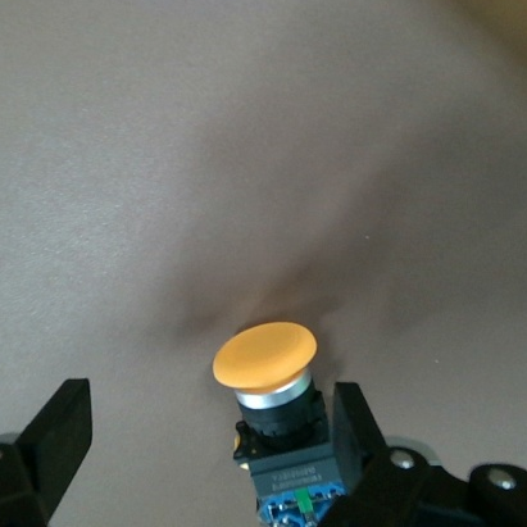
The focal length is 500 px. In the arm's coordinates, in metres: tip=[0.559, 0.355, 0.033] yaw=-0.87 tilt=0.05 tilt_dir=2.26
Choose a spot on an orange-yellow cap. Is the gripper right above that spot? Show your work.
Orange-yellow cap: at (269, 354)
Where the gripper would land: (219, 389)
Gap right in the image ≈ 0.018 m
Gap up in the image ≈ 0.010 m
Image right, in the arm's axes = (cos(yaw), sin(yaw)) = (cos(-0.87), sin(-0.87)) = (0.645, -0.764)
Image up, in the arm's axes = (-sin(yaw), cos(yaw)) = (0.764, 0.645)
Move = gap right * image right + gap up * image up = 0.018 * (0.645, -0.764) + 0.010 * (0.764, 0.645) = (0.019, -0.007) m
Target = tip + move = (0.559, 0.355) + (0.019, -0.007) = (0.578, 0.348) m
Length of the move = sqrt(0.019^2 + (-0.007)^2) = 0.02025 m
Lined up (within 0.02 m)? 0.02025 >= 0.02, so no
